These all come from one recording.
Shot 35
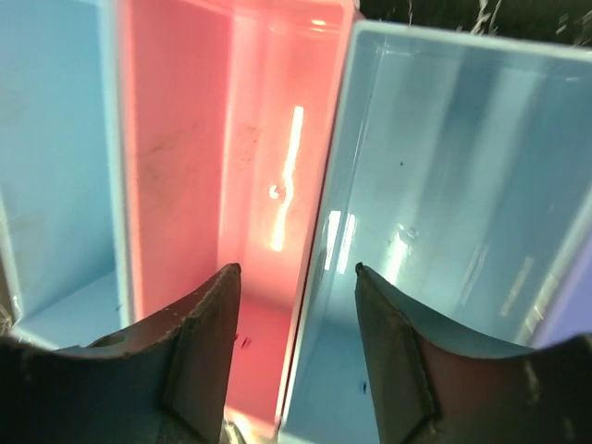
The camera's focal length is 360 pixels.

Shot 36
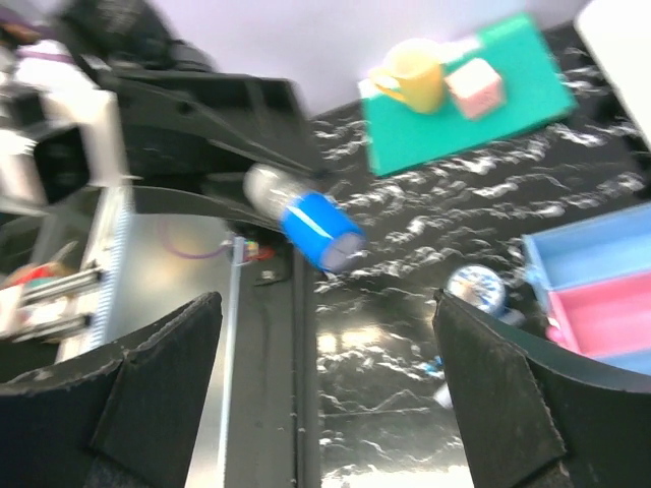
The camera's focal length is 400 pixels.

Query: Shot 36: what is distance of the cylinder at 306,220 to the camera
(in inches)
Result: Estimated at 7.4 inches.
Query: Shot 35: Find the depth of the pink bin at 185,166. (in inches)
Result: Somewhere near 6.2 inches.
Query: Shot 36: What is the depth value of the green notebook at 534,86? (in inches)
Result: Approximately 24.8 inches.
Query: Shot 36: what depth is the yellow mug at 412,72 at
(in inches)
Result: The camera is 26.1 inches from the yellow mug at 412,72.
